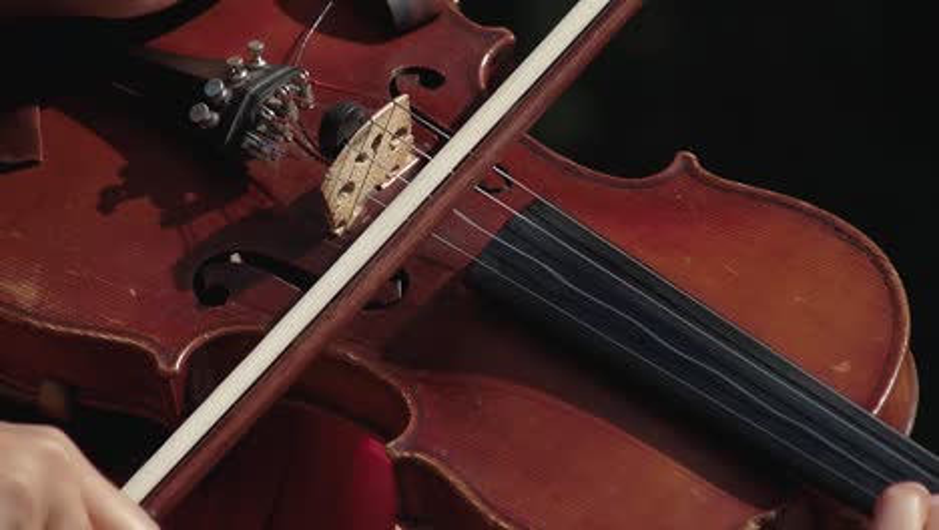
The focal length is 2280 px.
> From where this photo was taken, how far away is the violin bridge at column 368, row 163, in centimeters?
63.8
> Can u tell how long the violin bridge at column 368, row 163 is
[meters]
0.041
